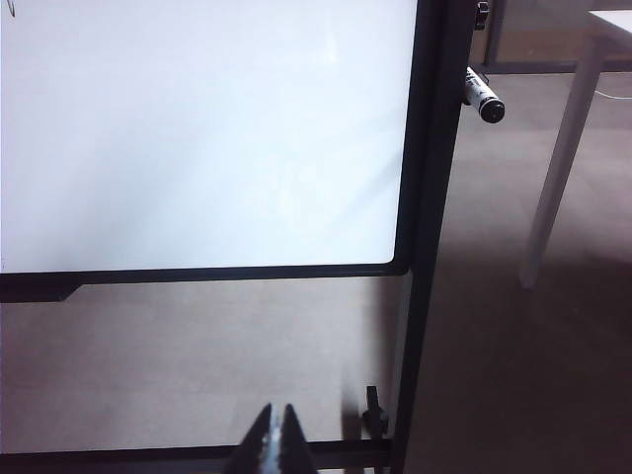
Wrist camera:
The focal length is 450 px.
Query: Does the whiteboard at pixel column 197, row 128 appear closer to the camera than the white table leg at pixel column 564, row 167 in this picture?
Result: Yes
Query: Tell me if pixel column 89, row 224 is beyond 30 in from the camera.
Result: No
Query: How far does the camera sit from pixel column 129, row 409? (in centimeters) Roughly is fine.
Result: 113 cm
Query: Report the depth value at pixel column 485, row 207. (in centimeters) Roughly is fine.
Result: 176 cm
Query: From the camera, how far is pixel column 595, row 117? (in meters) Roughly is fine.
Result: 2.46 m
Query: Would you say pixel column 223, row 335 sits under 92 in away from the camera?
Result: Yes
